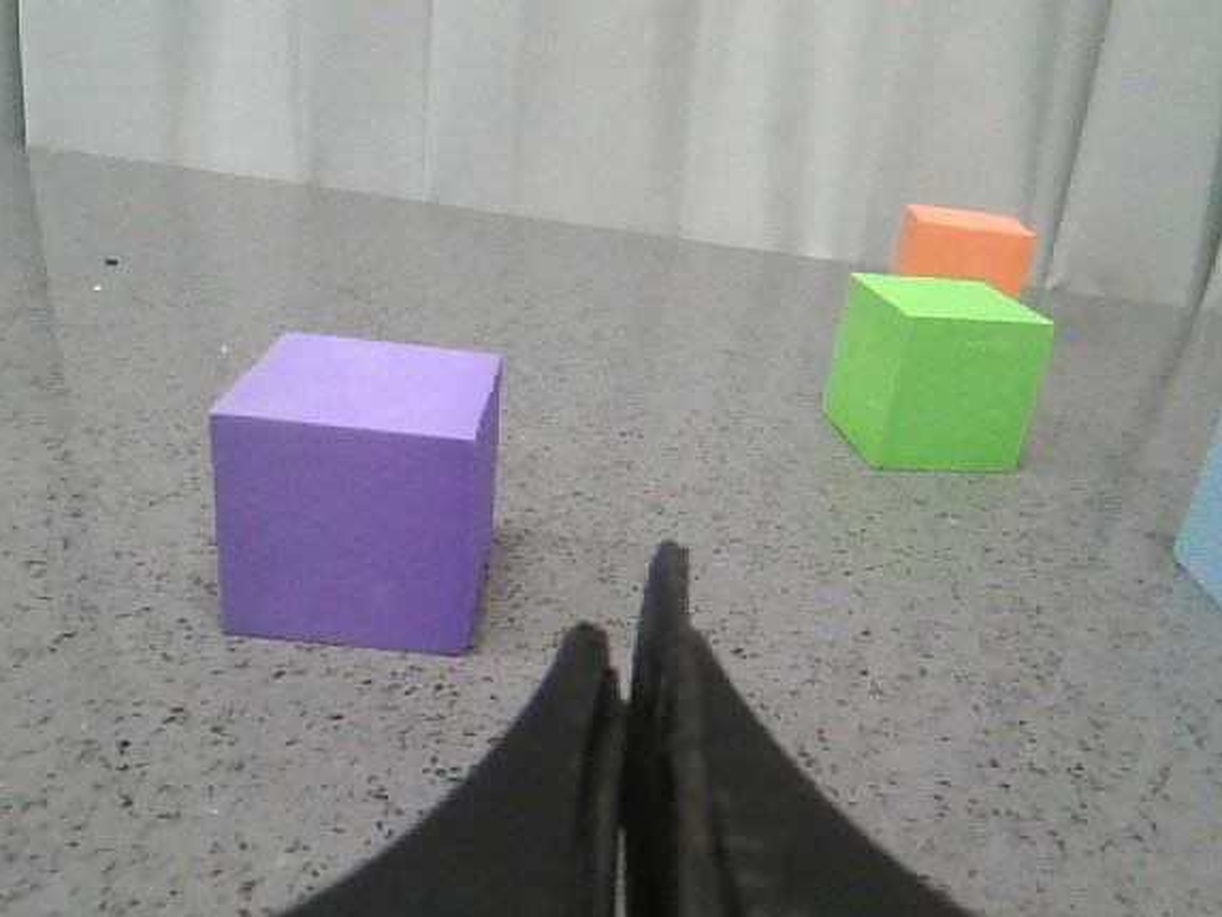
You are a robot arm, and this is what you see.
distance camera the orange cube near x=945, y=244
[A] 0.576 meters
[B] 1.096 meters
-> [A] 0.576 meters
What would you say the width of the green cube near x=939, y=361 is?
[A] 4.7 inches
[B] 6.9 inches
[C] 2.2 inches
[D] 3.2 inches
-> [D] 3.2 inches
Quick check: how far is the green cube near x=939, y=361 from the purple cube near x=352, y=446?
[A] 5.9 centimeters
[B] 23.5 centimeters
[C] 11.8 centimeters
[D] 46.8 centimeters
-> [B] 23.5 centimeters
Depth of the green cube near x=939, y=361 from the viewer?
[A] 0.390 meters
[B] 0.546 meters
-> [A] 0.390 meters
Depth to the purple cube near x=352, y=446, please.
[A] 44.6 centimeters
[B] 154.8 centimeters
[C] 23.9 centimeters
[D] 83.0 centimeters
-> [C] 23.9 centimeters
